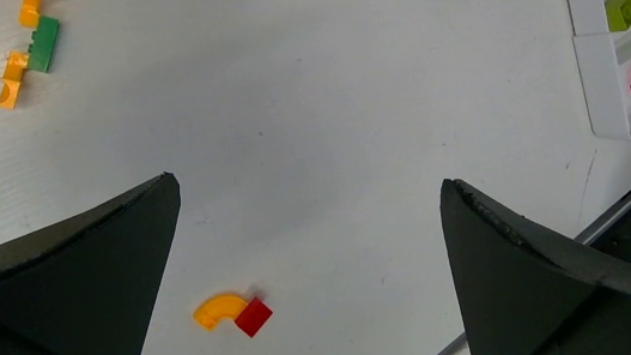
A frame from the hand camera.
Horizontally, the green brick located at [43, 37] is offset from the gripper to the left.
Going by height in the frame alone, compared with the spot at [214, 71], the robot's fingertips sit lower.
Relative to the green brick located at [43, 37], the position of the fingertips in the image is lower.
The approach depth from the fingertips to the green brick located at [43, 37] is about 0.128 m.
